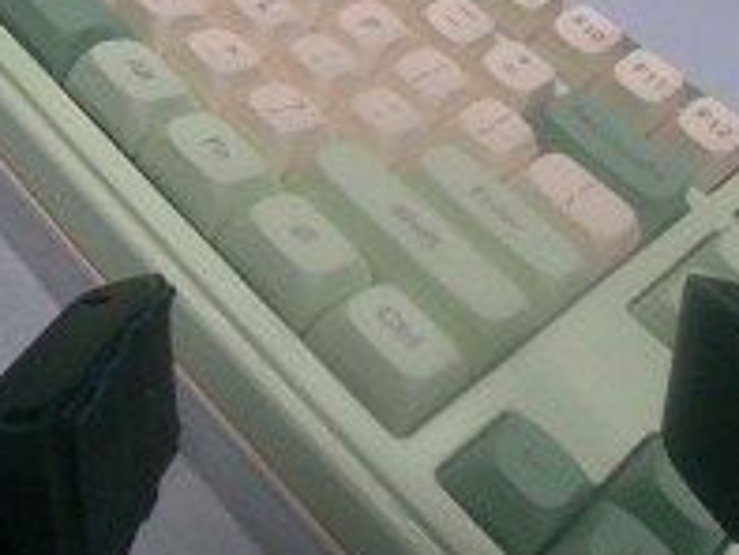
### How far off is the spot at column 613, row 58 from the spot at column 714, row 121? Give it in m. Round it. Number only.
0.03

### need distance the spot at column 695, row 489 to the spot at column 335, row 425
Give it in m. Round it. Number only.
0.05

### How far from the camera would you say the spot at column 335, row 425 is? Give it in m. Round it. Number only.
0.12

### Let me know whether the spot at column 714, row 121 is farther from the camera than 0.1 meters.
yes

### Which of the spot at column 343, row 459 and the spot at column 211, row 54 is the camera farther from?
spot at column 211, row 54

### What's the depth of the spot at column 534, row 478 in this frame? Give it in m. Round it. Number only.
0.12

